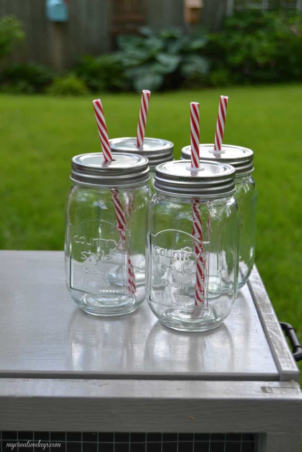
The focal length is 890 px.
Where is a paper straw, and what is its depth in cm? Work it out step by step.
Location: (195, 205)
Edges: (193, 102), (200, 303)
Size in pixels = √((200 − 193)² + (303 − 102)²) = 201 px
True size ≈ 18.3 cm
Depth = focal length × true size ÷ size in pixels = 890 × 18.3 ÷ 201 = 81.0 cm
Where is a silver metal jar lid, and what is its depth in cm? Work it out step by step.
Location: (110, 170)
Edges: (72, 169), (148, 170)
Size in pixels = √((148 − 72)² + (170 − 169)²) = 76 px
True size ≈ 7.0 cm
Depth = focal length × true size ÷ size in pixels = 890 × 7.0 ÷ 76 = 82.0 cm
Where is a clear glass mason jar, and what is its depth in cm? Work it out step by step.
Location: (192, 246)
Edges: (190, 330), (201, 162)
Size in pixels = √((201 − 190)² + (330 − 162)²) = 168 px
True size ≈ 15.7 cm
Depth = focal length × true size ÷ size in pixels = 890 × 15.7 ÷ 168 = 83.2 cm
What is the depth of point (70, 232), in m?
0.87
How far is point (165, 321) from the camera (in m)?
0.84
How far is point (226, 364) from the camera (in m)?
0.79
